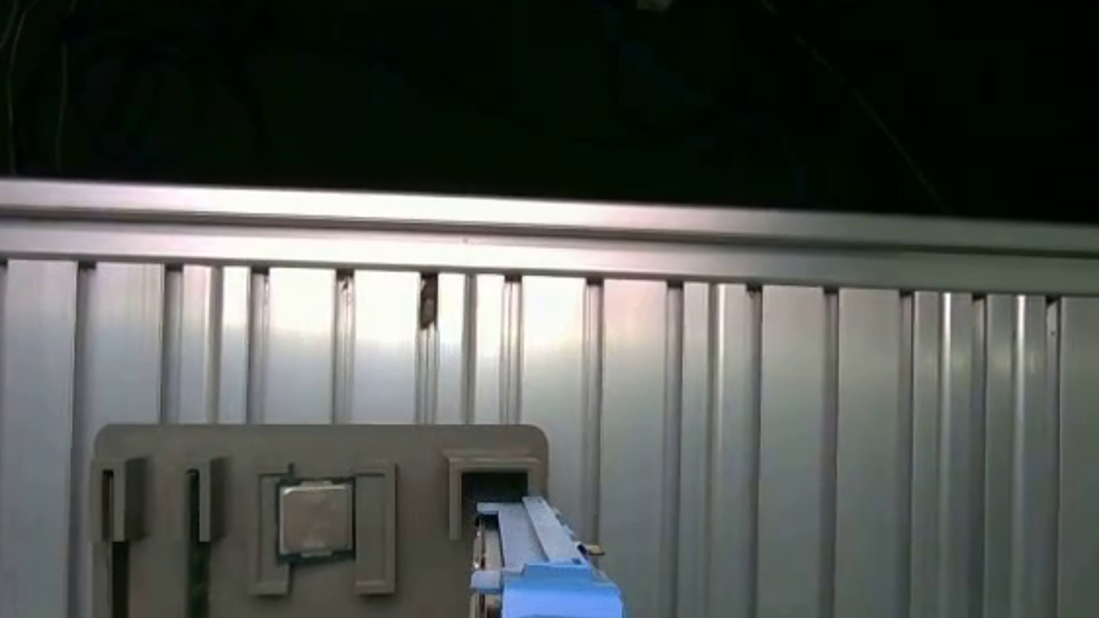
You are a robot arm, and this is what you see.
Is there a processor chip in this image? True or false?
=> true
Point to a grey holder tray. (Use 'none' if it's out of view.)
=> column 163, row 472
